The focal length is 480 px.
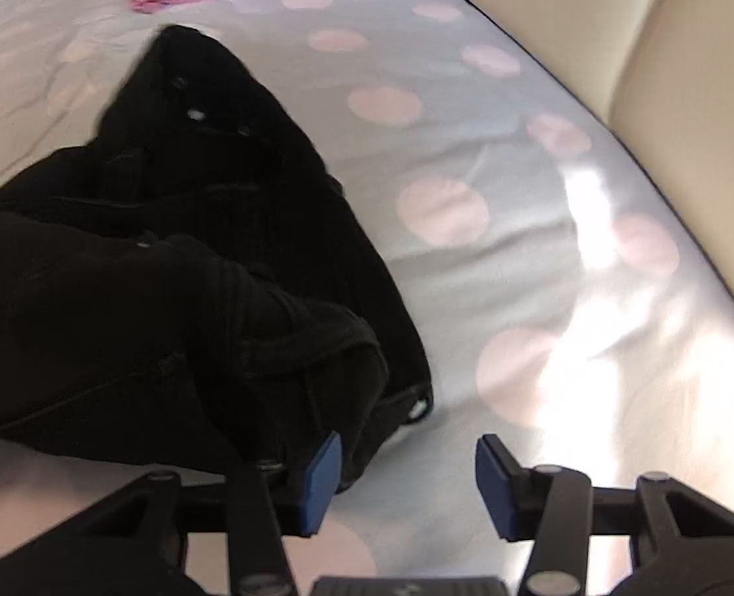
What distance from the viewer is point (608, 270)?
0.357 m

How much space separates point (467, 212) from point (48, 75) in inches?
20.96

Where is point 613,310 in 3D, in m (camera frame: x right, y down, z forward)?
(0.185, 0.008, 0.336)

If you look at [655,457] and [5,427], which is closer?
[5,427]

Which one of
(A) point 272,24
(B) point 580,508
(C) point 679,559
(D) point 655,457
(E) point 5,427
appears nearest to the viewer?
(C) point 679,559

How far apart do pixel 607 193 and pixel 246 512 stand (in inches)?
17.09

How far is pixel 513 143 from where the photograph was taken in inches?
17.03

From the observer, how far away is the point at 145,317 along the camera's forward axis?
174mm

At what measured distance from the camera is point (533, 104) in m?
0.478

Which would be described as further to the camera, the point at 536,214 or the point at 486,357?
the point at 536,214

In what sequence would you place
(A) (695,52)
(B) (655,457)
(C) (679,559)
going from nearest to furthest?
(C) (679,559)
(B) (655,457)
(A) (695,52)

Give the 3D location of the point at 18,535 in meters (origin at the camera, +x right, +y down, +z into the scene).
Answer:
(-0.212, 0.135, 0.211)

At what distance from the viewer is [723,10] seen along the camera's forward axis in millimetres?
279

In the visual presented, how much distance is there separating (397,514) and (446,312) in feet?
0.446

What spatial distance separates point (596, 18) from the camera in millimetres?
423

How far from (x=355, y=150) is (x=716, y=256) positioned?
1.123ft

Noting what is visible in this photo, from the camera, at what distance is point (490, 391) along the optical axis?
0.292m

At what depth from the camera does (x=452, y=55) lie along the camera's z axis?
0.520 metres

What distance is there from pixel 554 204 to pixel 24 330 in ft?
1.266

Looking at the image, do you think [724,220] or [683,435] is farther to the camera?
[724,220]

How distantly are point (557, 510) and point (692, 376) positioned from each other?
0.319 metres

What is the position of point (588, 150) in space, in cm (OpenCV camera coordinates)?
(21.9, -15.1, 44.3)

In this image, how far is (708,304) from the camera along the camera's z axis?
0.350 m
